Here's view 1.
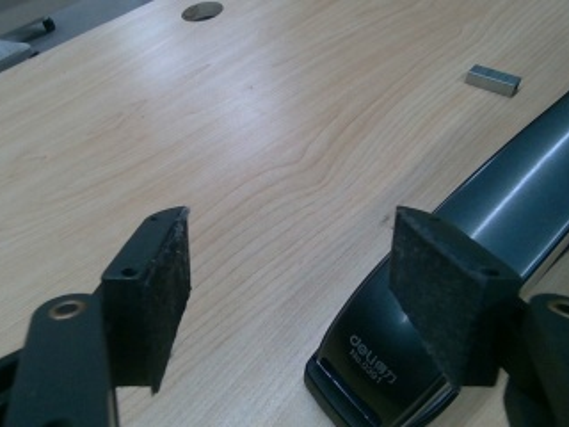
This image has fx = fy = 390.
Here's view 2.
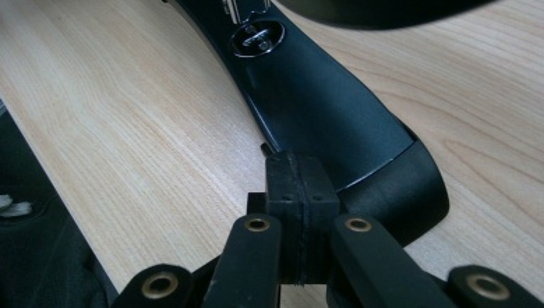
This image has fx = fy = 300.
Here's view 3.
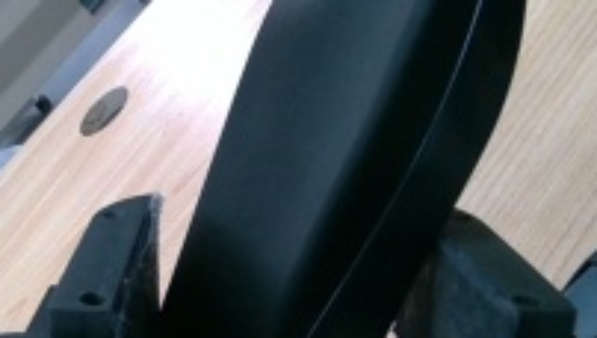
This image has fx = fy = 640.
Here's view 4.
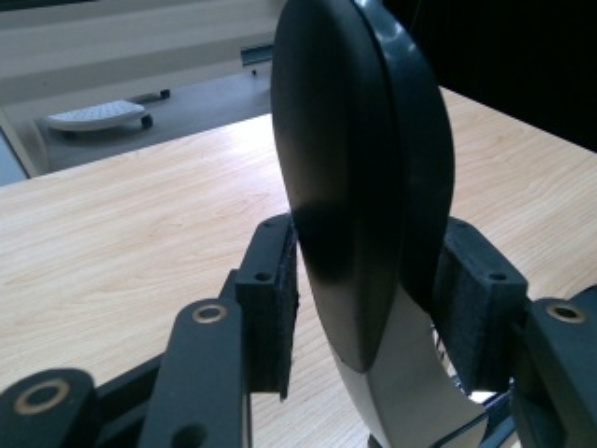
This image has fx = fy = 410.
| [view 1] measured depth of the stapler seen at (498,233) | 0.142 m |
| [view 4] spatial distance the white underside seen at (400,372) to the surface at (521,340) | 0.031 m |
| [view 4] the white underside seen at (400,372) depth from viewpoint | 0.092 m |
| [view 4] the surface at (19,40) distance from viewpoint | 1.181 m |
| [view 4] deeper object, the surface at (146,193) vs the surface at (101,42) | the surface at (101,42) |
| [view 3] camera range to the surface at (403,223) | 0.084 m |
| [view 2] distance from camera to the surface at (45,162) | 0.149 m |
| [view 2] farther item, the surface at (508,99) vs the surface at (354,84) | the surface at (508,99) |
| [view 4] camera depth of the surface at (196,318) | 0.070 m |
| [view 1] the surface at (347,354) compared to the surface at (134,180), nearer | the surface at (347,354) |
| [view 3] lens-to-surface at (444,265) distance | 0.089 m |
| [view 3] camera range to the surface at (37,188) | 0.469 m |
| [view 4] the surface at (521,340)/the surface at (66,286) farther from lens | the surface at (66,286) |
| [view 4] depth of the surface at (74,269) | 0.379 m |
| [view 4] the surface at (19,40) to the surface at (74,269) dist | 1.140 m |
